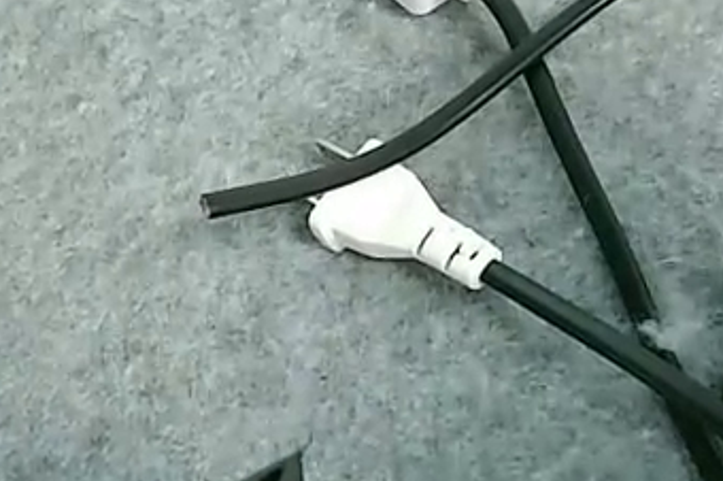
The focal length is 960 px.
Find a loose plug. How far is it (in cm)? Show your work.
Location: (392, 220)
Endpoints: (321, 195), (491, 242)
Apparent size = √((491 - 321)² + (242 - 195)²) = 176 px
True size ≈ 3.7 cm
Depth = focal length · true size / apparent size = 960 · 3.7 / 176 = 20.2 cm
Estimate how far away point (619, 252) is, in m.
0.187
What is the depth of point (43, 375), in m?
0.212
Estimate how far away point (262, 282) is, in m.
0.209
